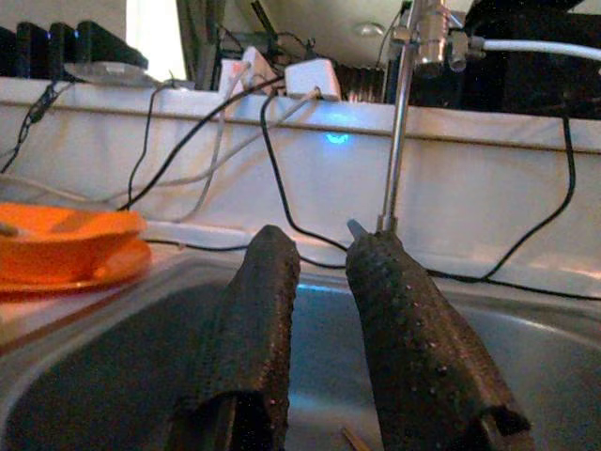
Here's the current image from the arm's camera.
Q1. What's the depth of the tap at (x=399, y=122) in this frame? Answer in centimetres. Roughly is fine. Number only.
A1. 46

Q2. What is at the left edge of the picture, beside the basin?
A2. It is an orange bowl sitting on an orange plate.

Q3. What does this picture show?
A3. A gripper with two dark, textured fingers reaches over a metal sink, with orange dishes to one side and cables running along the white wall behind.

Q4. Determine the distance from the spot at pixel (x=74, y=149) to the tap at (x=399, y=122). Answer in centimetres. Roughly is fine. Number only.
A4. 50

